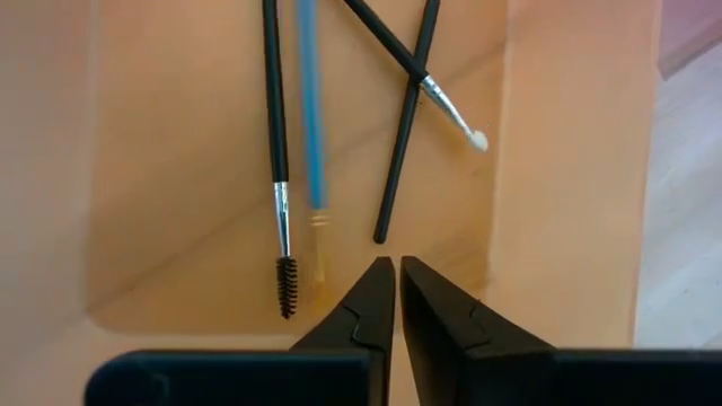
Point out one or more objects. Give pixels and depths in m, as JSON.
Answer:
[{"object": "orange tray", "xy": [564, 134], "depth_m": 0.175}]

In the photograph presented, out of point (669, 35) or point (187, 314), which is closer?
point (187, 314)

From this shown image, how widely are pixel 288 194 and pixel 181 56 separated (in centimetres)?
6.7

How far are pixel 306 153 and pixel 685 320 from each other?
0.713ft

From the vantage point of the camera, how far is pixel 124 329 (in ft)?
0.458

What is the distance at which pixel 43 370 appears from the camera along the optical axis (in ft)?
0.446

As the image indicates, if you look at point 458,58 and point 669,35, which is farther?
point 669,35

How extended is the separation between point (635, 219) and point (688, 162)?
4.3 centimetres

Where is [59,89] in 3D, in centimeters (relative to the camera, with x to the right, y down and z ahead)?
(-11.0, -4.3, 13.1)

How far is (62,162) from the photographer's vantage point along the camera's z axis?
0.133 metres

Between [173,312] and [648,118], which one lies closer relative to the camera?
[173,312]

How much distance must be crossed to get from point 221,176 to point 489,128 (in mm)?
119

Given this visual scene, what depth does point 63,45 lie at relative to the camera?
131 millimetres

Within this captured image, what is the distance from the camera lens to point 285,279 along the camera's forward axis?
0.490ft

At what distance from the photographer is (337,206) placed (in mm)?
156

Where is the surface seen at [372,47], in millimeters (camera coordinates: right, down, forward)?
(4, -68, 156)

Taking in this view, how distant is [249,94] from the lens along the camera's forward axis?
147 millimetres

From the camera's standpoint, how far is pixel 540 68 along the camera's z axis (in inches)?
6.74
